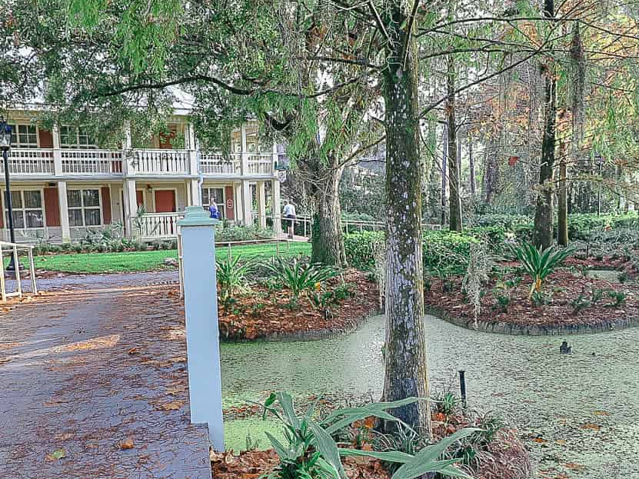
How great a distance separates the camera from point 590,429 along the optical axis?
5006 mm

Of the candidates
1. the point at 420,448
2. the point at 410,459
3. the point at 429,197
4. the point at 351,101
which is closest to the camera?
the point at 410,459

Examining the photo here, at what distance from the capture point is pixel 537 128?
933 cm

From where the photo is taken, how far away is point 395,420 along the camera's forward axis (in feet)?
12.3

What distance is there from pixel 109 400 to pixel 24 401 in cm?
54

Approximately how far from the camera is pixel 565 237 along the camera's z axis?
14.6 metres

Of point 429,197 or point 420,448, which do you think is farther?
point 429,197

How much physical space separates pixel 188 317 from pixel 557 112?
257 inches

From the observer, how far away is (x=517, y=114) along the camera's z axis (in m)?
15.6

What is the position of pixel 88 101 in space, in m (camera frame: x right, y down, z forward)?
(-3.66, -2.14, 11.31)

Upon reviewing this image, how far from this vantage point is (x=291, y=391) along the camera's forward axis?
5946mm

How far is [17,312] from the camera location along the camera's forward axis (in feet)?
26.6

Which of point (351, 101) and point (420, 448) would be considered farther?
point (351, 101)

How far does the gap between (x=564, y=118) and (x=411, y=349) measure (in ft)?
26.7

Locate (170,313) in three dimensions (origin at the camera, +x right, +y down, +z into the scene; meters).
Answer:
(-1.67, 0.84, 7.76)

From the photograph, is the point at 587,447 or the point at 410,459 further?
the point at 587,447

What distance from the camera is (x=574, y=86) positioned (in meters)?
4.76

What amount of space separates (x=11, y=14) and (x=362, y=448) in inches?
404

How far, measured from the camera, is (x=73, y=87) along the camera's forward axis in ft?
37.1

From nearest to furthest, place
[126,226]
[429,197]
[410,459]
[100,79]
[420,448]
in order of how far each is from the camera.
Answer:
[410,459] → [420,448] → [100,79] → [126,226] → [429,197]

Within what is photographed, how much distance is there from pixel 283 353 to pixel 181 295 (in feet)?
7.38

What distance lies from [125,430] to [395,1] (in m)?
2.87

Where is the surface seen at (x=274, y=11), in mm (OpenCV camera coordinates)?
(-273, -1338, 4323)
